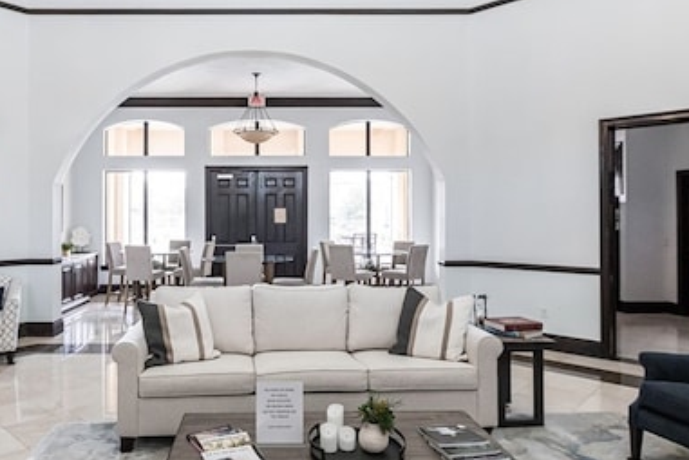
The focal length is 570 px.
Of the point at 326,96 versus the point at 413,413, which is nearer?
the point at 413,413

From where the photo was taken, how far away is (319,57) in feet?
20.5

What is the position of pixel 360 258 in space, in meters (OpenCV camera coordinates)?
(0.26, 0.51, 10.65)

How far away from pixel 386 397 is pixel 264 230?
23.5 feet

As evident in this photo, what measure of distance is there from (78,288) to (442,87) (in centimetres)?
642

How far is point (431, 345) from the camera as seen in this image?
12.6 feet

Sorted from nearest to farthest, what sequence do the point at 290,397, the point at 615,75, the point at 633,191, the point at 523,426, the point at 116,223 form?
1. the point at 290,397
2. the point at 523,426
3. the point at 615,75
4. the point at 633,191
5. the point at 116,223

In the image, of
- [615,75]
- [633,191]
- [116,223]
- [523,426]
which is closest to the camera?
[523,426]

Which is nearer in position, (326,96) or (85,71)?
(85,71)

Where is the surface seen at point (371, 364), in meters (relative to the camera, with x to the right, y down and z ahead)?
(0.16, 0.86, 3.69)

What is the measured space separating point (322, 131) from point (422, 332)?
7.17m

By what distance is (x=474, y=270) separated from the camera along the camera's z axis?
6.50 meters

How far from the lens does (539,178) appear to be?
612cm

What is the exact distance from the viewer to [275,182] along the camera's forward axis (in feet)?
34.3

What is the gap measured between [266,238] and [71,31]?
5.39m

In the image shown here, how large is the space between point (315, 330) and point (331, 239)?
6.73 meters

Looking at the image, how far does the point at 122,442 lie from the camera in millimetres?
3305

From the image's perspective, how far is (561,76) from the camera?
5.95m

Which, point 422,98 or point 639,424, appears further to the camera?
point 422,98

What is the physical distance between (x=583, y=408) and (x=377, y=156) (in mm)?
7106

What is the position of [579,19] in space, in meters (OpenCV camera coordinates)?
(2.26, -2.06, 5.80)

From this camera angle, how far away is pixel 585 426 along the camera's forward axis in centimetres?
406

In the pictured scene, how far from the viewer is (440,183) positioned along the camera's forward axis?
6.73 meters
